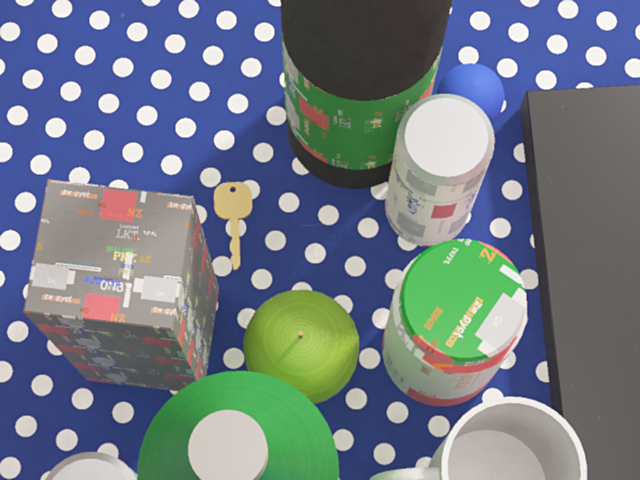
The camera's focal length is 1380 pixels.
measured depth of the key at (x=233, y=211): 87.2 cm.
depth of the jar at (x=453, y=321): 71.4 cm.
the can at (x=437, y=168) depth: 74.3 cm.
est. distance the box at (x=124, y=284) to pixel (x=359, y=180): 24.1 cm.
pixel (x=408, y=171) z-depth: 75.1 cm.
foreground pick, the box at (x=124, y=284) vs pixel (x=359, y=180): The box at (x=124, y=284).
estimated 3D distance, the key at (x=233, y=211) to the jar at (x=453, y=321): 20.9 cm.
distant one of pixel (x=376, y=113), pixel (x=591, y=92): Pixel (x=591, y=92).
